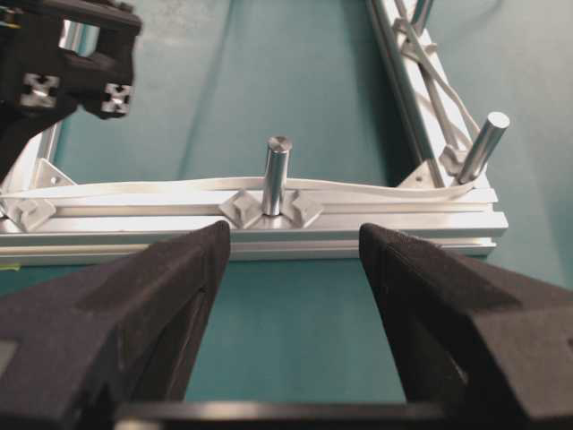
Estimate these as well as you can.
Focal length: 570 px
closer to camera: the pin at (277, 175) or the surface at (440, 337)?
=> the surface at (440, 337)
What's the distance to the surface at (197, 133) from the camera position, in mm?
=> 387 mm
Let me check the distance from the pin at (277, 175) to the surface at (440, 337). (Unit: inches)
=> 7.4 in
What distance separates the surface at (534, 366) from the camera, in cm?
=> 8.8 cm
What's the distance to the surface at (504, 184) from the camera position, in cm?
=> 38.5 cm
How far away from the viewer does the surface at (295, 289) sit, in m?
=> 0.320 m
